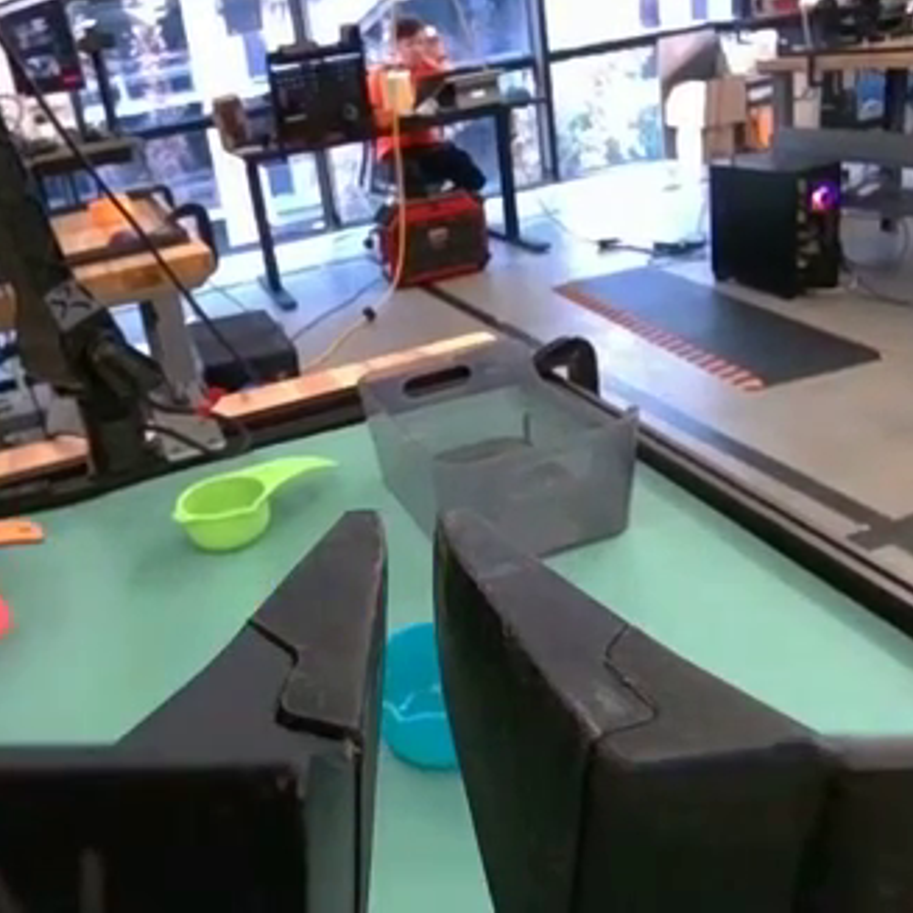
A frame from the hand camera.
Prompt: How far do the arm's fingertips sit from the light blue cup?
Response: 13.6 inches.

